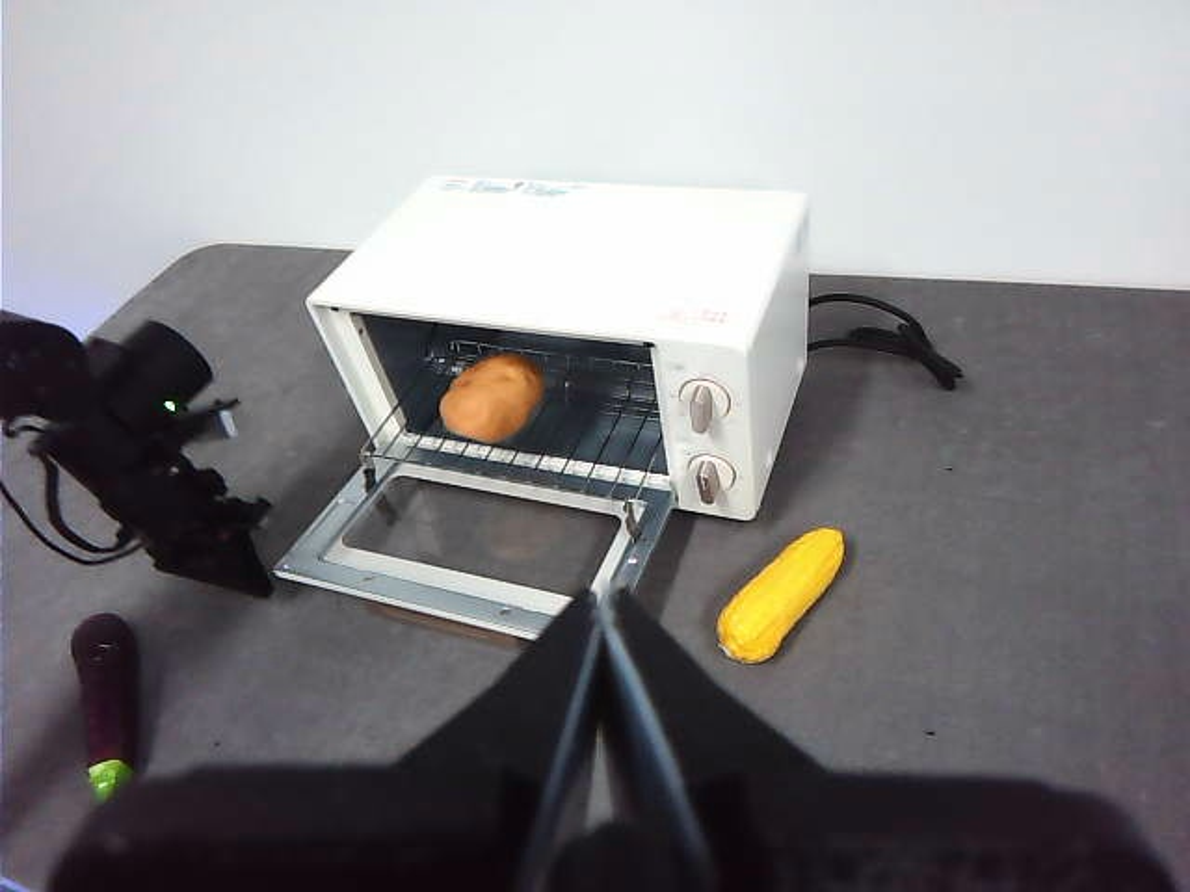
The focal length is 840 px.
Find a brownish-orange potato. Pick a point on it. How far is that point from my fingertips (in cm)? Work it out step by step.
Where the fingertips would meet: pixel (609, 605), depth ≈ 13.4 cm
Brownish-orange potato: pixel (491, 396), depth ≈ 66.5 cm
Forward = object depth − fingertip depth = 66.5 − 13.4 = 53.1 cm
Right of the fingertips ≈ -9.4 cm
Down from the fingertips ≈ -6.3 cm
Straight-line distance = √(forward² + right² + down²) = √(53.1² + (-9.4)² + (-6.3)²) = 54.3 cm
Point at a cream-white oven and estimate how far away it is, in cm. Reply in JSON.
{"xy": [577, 233], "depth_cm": 68.0}
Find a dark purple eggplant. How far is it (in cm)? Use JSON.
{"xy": [103, 688], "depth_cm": 62.6}
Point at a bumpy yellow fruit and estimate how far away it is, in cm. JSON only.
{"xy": [781, 595], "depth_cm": 60.0}
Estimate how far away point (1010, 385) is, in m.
0.772
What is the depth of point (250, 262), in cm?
113.4
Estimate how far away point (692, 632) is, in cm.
63.3
